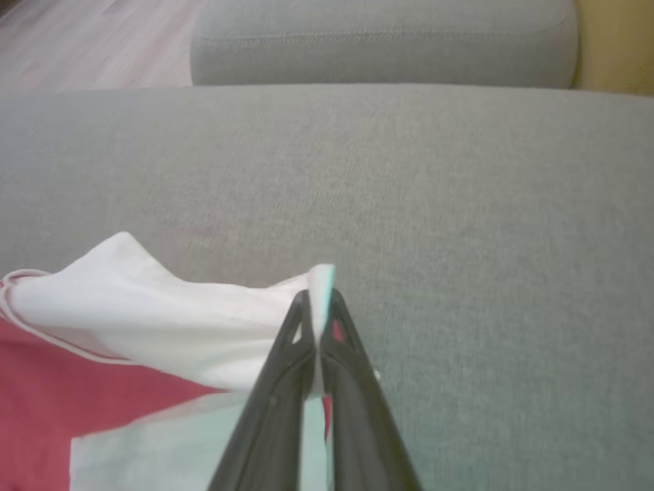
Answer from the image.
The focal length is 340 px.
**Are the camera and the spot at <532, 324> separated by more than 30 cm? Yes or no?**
no

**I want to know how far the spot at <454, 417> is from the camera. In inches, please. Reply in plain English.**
Looking through the camera, the spot at <454, 417> is about 6.4 in away.

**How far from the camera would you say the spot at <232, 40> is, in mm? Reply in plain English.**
The spot at <232, 40> is at a depth of 514 mm.

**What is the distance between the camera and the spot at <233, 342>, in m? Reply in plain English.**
The range from the camera to the spot at <233, 342> is 0.120 m.

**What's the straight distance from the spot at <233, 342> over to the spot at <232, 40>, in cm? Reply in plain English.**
A straight line from the spot at <233, 342> to the spot at <232, 40> would be 53.2 cm long.

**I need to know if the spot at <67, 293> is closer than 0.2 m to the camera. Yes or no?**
yes

